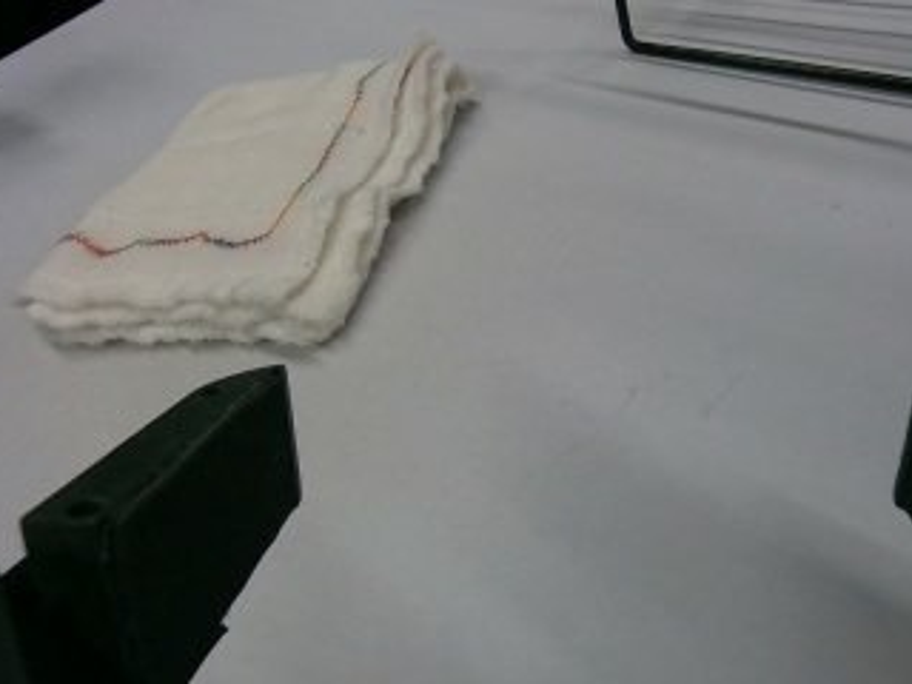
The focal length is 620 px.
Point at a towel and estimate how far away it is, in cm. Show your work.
Pixel: (220, 249)
Opposite edges: (137, 341), (443, 51)
Apparent size = sqrt((443 - 137)^2 + (341 - 51)^2) = 422 px
Real size: about 16.0 cm
Distance from the camera = focal length * real size / apparent size = 620 * 16.0 / 422 = 23.5 cm
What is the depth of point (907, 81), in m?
0.196
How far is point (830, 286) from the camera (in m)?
0.158
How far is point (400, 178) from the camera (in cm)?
21.9
